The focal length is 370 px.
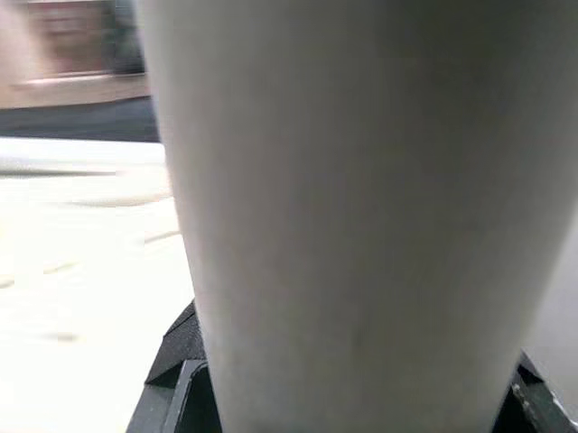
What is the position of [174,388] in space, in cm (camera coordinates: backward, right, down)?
(-6.1, -1.9, 2.9)

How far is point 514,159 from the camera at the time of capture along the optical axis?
0.041 metres

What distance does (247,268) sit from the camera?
5.0 centimetres

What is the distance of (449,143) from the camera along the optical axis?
3.9 cm

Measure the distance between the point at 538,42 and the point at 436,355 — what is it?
42 millimetres

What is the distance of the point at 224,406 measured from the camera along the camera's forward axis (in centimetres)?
6.3

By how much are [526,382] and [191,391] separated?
57 mm

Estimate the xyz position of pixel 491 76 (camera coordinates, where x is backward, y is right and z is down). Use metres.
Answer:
(-0.036, 0.020, -0.014)

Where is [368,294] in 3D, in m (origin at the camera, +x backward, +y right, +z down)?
(-0.048, 0.011, 0.011)

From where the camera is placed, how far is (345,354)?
0.054 metres

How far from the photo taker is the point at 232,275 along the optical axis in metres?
0.052

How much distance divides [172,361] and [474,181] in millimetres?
55

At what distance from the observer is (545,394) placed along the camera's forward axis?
61 mm

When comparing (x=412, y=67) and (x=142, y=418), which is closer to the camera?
(x=412, y=67)

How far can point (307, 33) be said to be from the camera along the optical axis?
3.6 centimetres

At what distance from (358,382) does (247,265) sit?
26mm

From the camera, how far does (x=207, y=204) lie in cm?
4.9

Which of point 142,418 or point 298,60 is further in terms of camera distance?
point 142,418
